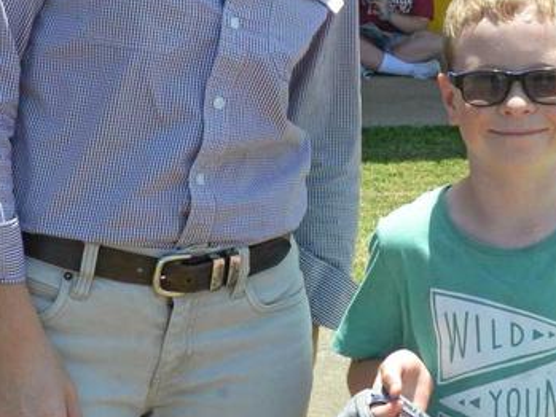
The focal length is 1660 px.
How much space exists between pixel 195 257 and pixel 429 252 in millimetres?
378

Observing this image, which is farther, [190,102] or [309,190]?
[309,190]

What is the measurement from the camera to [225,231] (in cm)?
272

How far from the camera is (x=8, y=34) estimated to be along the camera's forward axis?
2.56 m

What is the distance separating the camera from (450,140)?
9.20 metres

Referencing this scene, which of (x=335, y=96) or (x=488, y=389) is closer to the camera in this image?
(x=488, y=389)

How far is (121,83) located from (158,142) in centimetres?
11

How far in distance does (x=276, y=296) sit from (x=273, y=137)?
0.28 meters

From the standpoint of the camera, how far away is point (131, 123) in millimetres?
2626

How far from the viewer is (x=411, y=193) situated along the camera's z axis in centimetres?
802

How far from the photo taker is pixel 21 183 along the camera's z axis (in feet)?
8.74

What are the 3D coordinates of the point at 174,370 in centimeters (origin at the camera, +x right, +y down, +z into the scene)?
(-17, 27, 274)

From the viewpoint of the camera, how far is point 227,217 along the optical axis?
8.89ft

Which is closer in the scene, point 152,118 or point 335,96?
point 152,118

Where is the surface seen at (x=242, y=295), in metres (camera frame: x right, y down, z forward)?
(-0.06, 0.15, 2.79)

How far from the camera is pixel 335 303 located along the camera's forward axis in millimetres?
3150

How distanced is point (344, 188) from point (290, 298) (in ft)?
1.04

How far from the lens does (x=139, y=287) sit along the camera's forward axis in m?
2.67

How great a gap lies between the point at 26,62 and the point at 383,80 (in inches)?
341

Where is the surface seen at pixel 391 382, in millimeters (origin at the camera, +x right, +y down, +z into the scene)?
(169, 261, 2496)

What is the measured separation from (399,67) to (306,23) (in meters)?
8.48
